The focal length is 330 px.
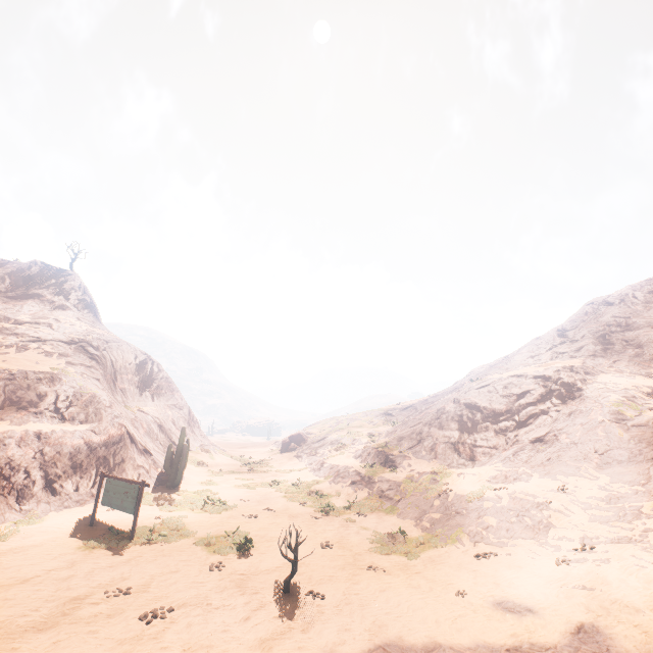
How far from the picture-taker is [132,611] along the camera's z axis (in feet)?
28.7

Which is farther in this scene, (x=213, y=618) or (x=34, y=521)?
(x=34, y=521)

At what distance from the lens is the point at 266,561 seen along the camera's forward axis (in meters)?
12.3

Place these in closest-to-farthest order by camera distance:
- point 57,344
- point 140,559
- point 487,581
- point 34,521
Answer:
point 487,581, point 140,559, point 34,521, point 57,344

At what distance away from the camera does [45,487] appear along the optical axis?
15.9 meters

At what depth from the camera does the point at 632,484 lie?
45.2 ft

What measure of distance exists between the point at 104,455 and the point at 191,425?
821 inches

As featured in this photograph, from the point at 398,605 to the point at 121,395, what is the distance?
32628 mm

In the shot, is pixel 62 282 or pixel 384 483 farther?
pixel 62 282

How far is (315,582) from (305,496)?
12.6m

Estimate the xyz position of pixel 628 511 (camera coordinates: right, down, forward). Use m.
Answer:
(11.32, 6.95, 12.26)

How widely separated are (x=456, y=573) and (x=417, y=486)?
922cm

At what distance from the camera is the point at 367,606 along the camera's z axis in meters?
9.62

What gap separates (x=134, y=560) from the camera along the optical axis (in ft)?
38.2

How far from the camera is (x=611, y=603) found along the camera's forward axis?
8250 mm

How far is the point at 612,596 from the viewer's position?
8.47m

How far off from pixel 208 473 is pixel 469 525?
22.8 m

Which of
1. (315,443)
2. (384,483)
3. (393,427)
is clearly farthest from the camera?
(315,443)

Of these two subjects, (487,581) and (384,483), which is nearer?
(487,581)

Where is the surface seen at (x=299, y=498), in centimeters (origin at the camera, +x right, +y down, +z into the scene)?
(-186, 1182, 2245)

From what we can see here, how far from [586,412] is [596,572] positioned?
13102 millimetres

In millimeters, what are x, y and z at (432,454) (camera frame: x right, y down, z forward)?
(8399, 10185, 25969)

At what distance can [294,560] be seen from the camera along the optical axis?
32.4 ft
